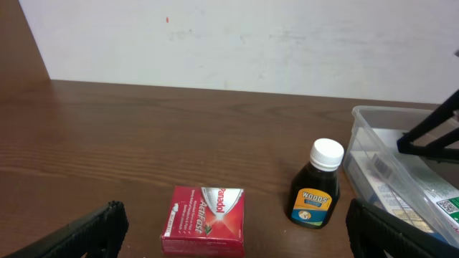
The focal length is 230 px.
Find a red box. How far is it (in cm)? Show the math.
Pixel: (203, 232)
Edge pixels: (168, 220), (242, 222)
Apparent size = √((242 − 168)² + (222 − 220)²) = 74 px
Actual size ≈ 8.0 cm
Distance = focal length × actual size / apparent size = 230 × 8.0 / 74 = 24.9 cm
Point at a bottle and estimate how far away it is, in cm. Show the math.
Pixel: (314, 188)
Edge pixels: (297, 174), (339, 192)
Apparent size = √((339 − 297)² + (192 − 174)²) = 46 px
Actual size ≈ 4.9 cm
Distance = focal length × actual size / apparent size = 230 × 4.9 / 46 = 24.5 cm
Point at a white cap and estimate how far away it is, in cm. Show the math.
Pixel: (327, 151)
Edge pixels: (321, 170), (331, 139)
Apparent size = √((331 − 321)² + (170 − 139)²) = 33 px
Actual size ≈ 3.4 cm
Distance = focal length × actual size / apparent size = 230 × 3.4 / 33 = 23.7 cm
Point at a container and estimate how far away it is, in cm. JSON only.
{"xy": [409, 183], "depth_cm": 24.0}
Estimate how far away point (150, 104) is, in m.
0.54
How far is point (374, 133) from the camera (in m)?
0.29
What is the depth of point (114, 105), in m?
0.53
